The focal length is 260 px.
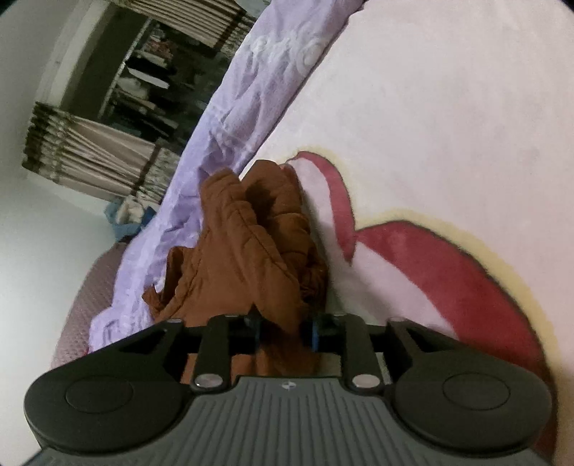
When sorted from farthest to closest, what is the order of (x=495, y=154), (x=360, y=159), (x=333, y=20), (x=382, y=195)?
(x=333, y=20) → (x=360, y=159) → (x=382, y=195) → (x=495, y=154)

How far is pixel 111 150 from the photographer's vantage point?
2.11 m

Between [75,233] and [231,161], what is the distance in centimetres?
276.9

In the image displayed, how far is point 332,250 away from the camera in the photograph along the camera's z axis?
0.607ft

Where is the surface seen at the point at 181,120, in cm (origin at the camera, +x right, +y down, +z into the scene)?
(-138.5, -153.8, 302.7)

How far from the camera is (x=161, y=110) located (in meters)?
2.76

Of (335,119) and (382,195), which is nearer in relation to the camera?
(382,195)

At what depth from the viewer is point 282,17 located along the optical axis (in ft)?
1.59

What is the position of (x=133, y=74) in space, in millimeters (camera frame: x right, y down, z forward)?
(-1777, -1883, 2239)

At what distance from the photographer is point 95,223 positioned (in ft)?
8.11

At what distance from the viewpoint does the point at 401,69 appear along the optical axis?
0.19 m

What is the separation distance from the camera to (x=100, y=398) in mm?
40

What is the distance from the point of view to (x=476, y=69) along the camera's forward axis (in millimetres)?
118

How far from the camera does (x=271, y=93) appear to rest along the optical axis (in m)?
0.40

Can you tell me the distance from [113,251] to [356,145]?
258.9cm

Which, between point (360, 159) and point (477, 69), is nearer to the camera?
point (477, 69)

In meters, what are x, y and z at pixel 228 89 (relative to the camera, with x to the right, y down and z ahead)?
(-0.151, -0.378, 0.587)

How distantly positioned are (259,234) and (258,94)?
0.36 meters

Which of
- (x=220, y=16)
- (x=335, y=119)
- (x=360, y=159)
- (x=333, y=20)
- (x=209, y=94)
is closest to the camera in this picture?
(x=360, y=159)

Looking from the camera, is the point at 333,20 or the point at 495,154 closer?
the point at 495,154

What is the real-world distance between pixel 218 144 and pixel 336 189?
34.2 centimetres

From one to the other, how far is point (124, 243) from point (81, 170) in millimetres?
967

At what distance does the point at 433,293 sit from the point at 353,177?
0.12 metres
